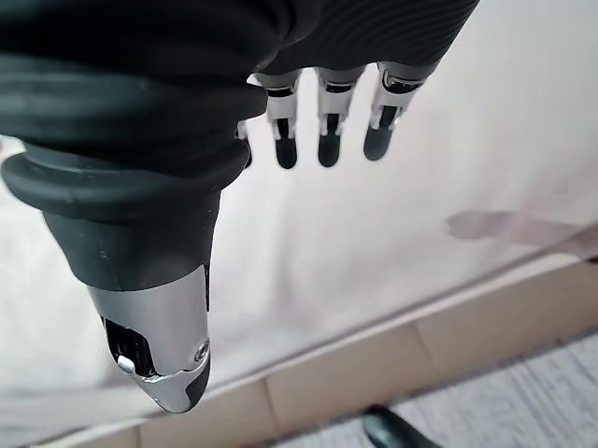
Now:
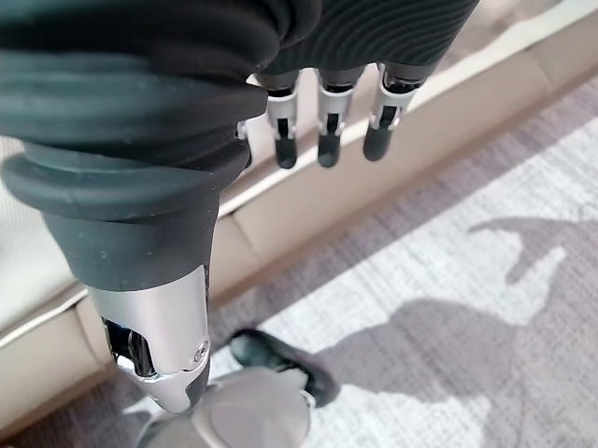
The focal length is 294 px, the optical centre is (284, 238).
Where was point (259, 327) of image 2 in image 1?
[394, 410]
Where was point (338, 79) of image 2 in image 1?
on the gripper
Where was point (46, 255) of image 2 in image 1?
[266, 344]
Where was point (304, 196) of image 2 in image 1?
[491, 319]
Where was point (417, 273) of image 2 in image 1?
[585, 391]
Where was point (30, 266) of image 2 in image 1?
[253, 351]
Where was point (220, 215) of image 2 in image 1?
[402, 323]
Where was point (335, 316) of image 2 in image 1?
[483, 420]
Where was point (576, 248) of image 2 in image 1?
out of view
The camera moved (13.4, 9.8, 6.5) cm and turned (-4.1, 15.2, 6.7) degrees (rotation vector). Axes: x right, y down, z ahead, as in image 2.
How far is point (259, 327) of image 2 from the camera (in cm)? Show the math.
Same point in image 1: (394, 410)
Lens distortion: small
With the camera's turn undone = (394, 410) rotated by (4.1, -15.2, -6.7) degrees = (325, 365)
Disparity in x = 325 − 259 = 66 px
Pixels from centre = 325 − 284 = 41 px
Depth = (focal length × move right − pixels from centre × move ahead) ÷ disparity = (294 × 13.4 − 41 × 6.5) ÷ 66 = (3939.6 − 266.5) ÷ 66 = 3673.1 ÷ 66 = 55.7 cm
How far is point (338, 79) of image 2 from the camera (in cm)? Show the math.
Same point in image 1: it moves with the camera, so can't triangulate
Depth ≈ 13.3 cm
